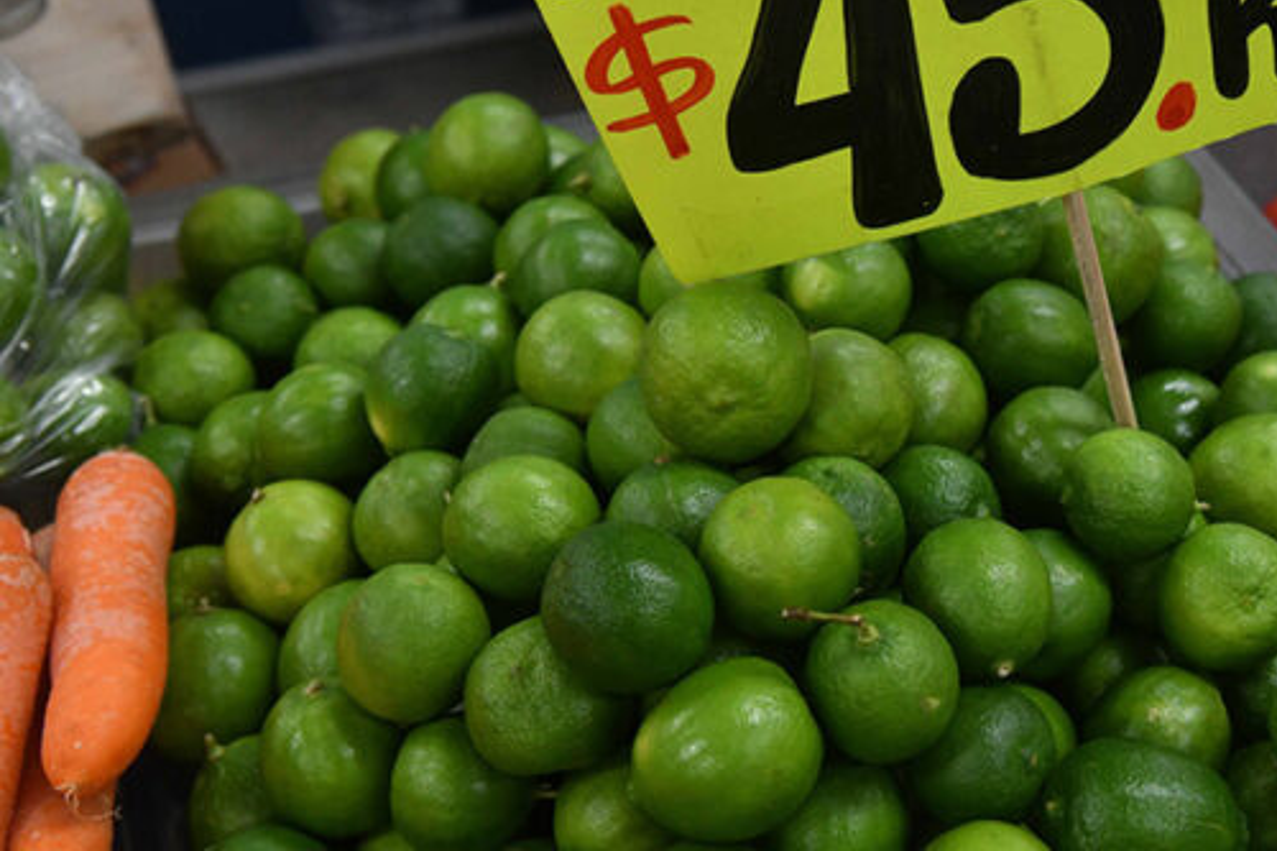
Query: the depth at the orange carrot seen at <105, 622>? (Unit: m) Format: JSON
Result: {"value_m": 0.737}
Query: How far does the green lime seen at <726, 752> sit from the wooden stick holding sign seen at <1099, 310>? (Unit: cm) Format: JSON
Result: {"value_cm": 19.8}
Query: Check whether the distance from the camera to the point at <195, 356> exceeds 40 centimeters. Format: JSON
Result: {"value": true}
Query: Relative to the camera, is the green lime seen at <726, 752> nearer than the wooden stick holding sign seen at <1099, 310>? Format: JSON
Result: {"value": true}
